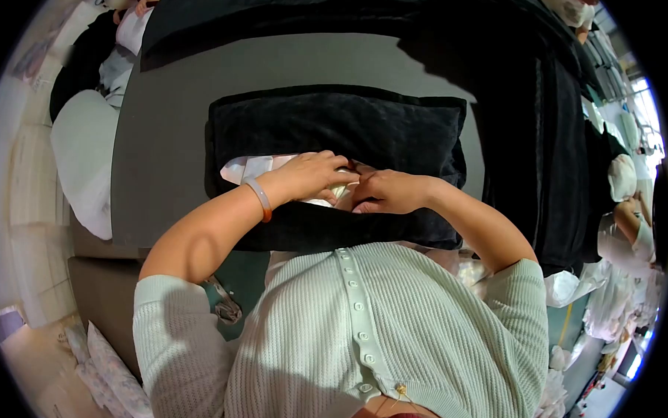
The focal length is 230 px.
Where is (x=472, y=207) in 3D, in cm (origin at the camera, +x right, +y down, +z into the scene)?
(18.3, -0.3, 26.1)

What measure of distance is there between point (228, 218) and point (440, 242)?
41.3cm

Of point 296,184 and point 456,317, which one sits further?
point 296,184

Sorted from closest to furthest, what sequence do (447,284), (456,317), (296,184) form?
(456,317) → (447,284) → (296,184)

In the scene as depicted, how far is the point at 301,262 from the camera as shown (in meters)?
0.371

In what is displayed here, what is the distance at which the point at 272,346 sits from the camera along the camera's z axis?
0.181 metres

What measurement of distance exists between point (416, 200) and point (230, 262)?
135.2 centimetres

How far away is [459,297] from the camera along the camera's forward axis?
22.5 cm

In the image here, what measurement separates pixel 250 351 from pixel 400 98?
48.8 centimetres

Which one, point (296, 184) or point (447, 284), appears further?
point (296, 184)

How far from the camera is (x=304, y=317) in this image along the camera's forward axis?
8.50 inches

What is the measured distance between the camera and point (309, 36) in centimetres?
50.0

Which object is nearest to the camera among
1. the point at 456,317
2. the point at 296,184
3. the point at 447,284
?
the point at 456,317

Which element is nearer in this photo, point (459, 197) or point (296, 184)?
point (459, 197)

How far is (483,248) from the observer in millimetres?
268

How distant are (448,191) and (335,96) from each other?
0.835 feet

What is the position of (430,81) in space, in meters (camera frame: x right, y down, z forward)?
(0.264, -0.346, 0.506)

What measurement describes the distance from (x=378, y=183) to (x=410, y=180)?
0.044 metres

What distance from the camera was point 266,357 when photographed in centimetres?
16.6

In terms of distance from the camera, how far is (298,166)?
1.140ft

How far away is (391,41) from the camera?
49.8 centimetres

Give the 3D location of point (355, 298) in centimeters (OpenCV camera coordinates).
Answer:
(2.5, 10.0, 24.3)

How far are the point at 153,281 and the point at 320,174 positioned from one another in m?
0.272
